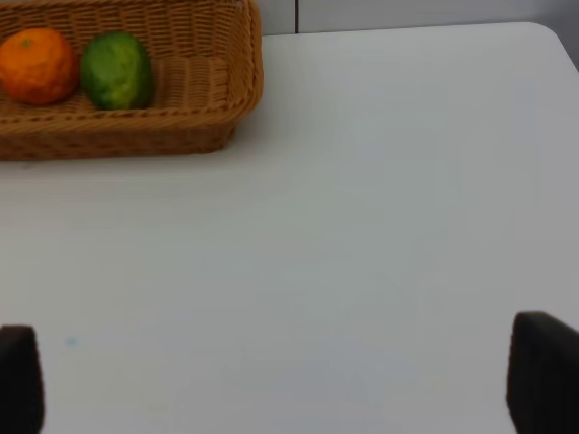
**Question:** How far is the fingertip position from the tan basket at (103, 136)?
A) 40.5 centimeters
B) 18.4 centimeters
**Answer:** A

